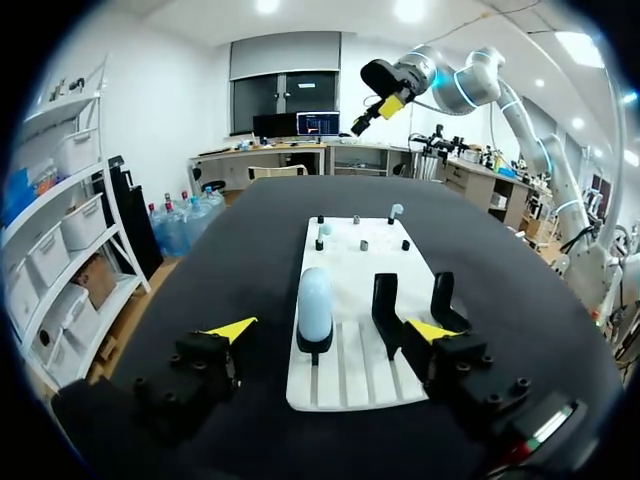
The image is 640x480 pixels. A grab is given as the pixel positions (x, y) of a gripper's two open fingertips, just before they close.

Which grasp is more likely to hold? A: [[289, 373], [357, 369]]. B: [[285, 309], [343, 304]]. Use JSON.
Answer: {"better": "B", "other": "misses"}

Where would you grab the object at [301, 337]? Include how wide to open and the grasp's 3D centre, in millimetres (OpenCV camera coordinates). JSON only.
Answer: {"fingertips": [[285, 318], [345, 320]], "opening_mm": 45, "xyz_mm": [-11, 56, 148]}

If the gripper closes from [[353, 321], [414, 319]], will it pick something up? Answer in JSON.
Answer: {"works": true}

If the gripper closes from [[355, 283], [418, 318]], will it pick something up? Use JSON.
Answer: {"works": true}

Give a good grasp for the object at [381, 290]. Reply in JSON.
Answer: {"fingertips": [[360, 323], [408, 320]]}

